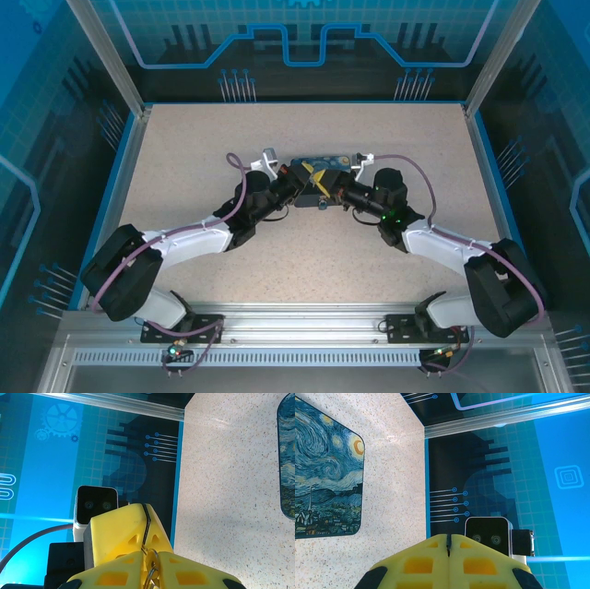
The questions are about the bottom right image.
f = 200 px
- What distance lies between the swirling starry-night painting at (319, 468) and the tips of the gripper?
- 17.0 centimeters
